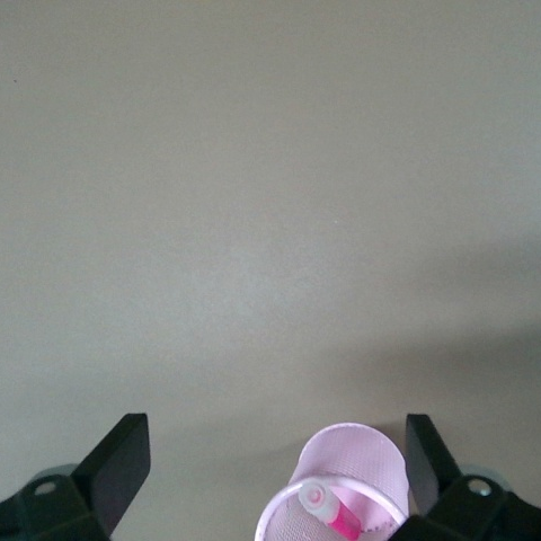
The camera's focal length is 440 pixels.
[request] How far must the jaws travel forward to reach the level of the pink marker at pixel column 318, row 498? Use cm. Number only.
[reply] 7.9
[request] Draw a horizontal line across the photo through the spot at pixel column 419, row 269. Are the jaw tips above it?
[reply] no
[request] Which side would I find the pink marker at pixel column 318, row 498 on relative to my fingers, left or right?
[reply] right
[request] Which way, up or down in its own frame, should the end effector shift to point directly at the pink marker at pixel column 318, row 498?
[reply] down
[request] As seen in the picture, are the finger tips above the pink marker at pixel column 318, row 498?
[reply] yes
